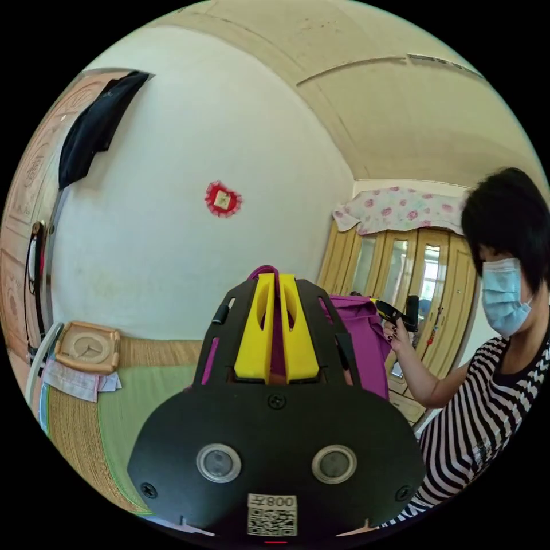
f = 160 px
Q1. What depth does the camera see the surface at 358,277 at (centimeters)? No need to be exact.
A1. Approximately 172 cm

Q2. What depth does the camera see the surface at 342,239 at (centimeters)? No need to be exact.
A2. Approximately 186 cm

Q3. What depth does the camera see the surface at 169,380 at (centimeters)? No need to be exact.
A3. Approximately 62 cm

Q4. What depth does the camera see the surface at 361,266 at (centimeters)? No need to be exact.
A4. Approximately 171 cm

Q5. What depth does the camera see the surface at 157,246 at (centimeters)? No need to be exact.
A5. Approximately 77 cm

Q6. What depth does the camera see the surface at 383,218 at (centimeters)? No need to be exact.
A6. Approximately 150 cm

